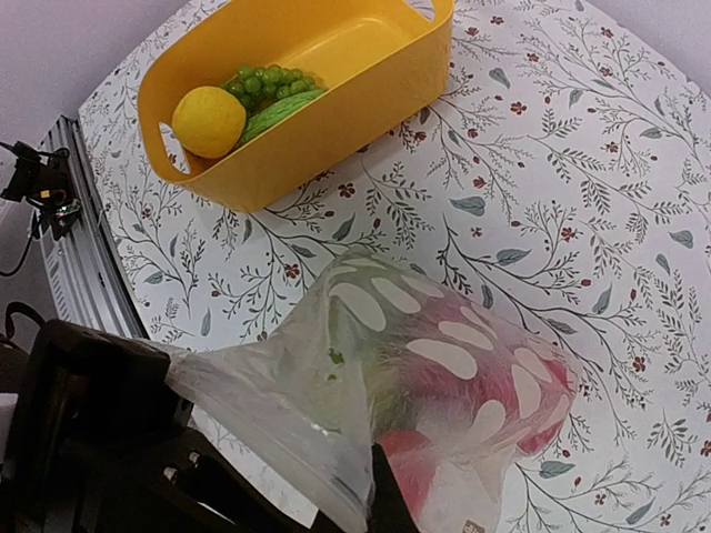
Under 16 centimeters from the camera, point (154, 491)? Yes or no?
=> yes
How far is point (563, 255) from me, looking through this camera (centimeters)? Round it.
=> Around 30 centimeters.
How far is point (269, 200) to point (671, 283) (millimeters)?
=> I'd say 402 millimeters.
